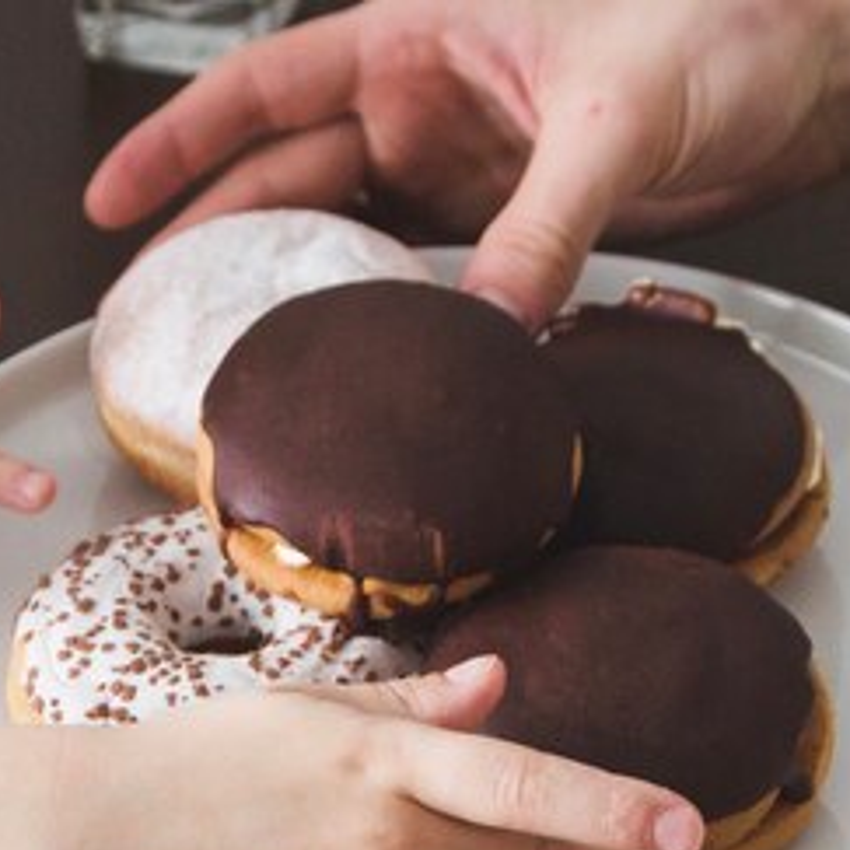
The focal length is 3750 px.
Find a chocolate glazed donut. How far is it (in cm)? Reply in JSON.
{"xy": [662, 687], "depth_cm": 72.6}
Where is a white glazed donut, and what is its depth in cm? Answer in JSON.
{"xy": [173, 631], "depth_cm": 79.3}
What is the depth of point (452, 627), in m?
0.757
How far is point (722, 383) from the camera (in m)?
0.809
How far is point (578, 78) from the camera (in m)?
0.912
